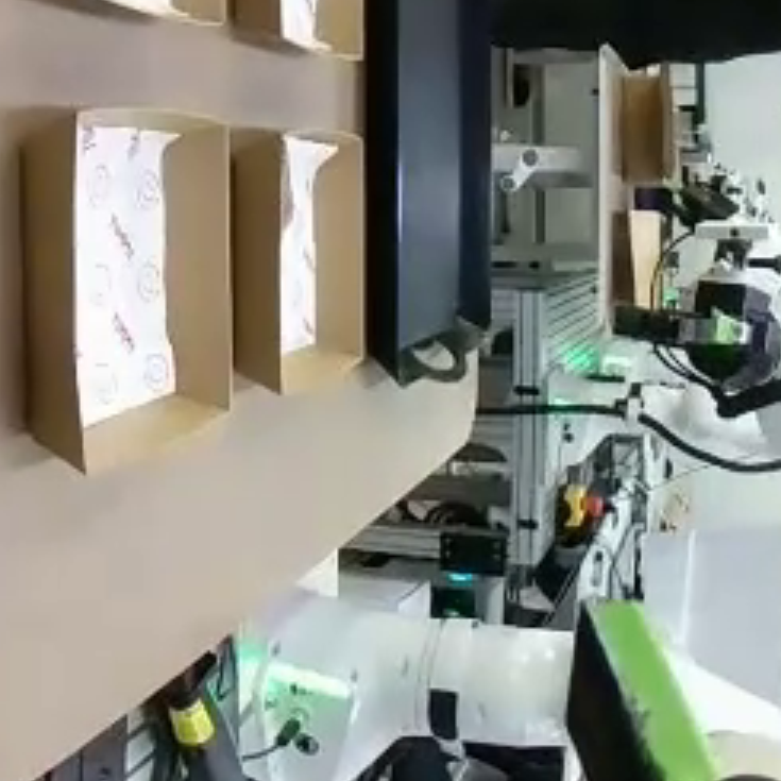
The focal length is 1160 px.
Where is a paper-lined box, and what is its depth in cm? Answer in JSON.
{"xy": [125, 186], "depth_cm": 52.0}
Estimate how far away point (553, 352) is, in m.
2.495
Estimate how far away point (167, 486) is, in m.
0.579
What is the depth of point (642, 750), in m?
0.108
